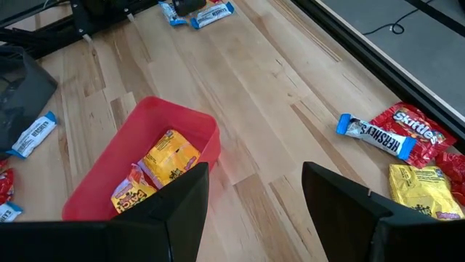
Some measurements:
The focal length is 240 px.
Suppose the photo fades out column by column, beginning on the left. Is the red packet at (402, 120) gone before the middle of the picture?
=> no
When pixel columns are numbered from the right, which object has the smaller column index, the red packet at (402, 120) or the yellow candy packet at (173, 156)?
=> the red packet
